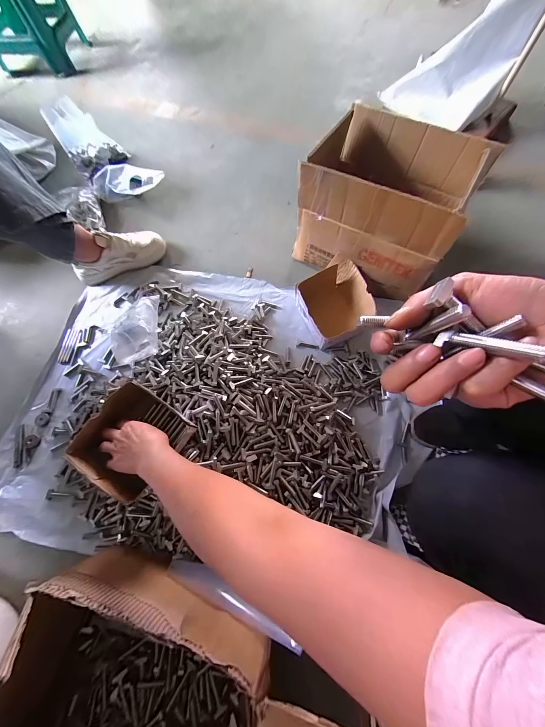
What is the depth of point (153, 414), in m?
0.391
